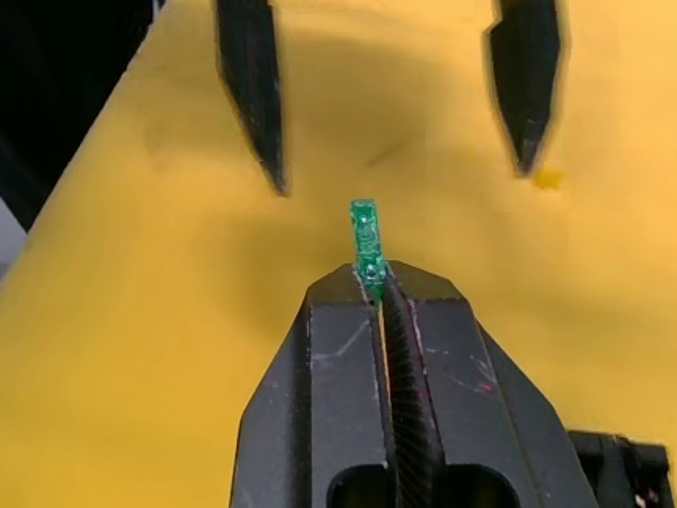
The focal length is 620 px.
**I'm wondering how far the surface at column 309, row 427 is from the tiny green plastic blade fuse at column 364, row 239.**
0.048 meters.

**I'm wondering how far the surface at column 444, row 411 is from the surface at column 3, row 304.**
0.182 meters.

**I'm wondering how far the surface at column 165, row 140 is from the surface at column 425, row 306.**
0.193 meters.

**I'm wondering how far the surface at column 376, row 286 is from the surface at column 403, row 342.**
0.017 meters.

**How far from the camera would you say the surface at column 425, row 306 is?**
0.078 meters.

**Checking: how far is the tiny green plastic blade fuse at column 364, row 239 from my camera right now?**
0.106 meters.

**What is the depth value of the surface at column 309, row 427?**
0.063 meters.

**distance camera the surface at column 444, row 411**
0.065 meters.

